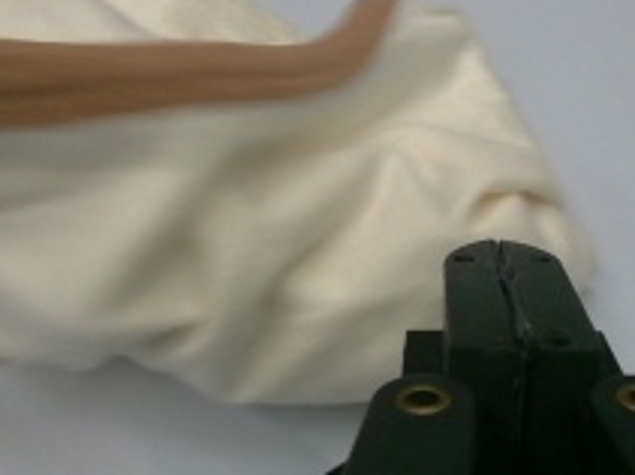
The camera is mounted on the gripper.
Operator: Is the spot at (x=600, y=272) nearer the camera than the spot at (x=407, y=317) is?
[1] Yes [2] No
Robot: 2
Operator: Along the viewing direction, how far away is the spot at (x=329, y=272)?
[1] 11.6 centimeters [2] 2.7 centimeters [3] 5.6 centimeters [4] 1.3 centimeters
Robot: 1
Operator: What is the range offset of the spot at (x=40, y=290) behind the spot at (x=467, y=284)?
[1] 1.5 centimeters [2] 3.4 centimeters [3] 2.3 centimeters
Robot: 2
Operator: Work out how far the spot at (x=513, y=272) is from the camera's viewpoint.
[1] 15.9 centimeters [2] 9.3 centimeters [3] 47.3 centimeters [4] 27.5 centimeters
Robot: 2
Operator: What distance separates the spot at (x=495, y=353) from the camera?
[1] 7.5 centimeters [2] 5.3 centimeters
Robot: 1
